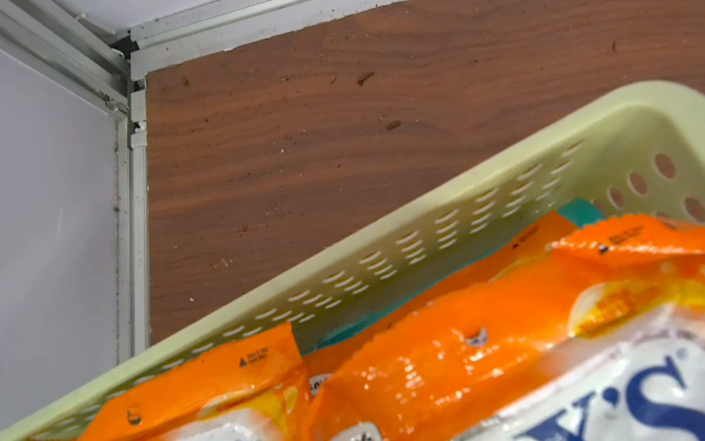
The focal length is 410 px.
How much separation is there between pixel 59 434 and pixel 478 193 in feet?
0.64

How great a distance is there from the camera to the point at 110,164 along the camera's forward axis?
0.973ft

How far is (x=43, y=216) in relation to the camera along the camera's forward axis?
9.56 inches

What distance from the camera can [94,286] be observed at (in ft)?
0.89

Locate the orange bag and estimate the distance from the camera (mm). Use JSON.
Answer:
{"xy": [587, 418], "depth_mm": 86}

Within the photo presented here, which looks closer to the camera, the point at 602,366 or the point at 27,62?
the point at 602,366

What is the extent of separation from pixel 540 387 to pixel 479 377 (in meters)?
0.01

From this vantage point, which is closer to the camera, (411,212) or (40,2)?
(411,212)

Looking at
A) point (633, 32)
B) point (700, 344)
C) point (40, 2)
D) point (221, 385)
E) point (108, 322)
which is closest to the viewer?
point (700, 344)

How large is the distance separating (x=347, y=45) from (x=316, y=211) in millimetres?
94

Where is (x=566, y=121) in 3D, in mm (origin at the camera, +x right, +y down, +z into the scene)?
(64, -28, 131)

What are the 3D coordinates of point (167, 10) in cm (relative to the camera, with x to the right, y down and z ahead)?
(-12.8, -13.4, 27.4)

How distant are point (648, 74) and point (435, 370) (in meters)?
0.19

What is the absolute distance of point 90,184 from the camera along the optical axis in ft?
0.91

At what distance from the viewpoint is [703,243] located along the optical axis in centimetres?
9.9

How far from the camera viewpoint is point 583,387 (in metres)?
0.09

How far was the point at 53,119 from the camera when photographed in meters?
0.26

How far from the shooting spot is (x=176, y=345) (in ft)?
0.48
